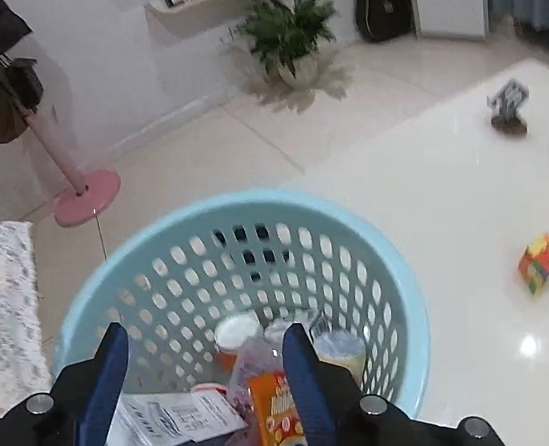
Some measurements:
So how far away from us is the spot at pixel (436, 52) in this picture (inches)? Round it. Its depth is about 72 inches.
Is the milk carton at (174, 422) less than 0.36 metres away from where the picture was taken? Yes
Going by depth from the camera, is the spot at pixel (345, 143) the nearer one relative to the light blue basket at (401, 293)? No
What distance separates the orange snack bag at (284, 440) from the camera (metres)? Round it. 0.27 metres or so.
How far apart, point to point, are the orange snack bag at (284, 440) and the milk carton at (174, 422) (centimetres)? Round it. Best guess: 9 centimetres.
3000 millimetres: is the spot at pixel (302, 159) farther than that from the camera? No
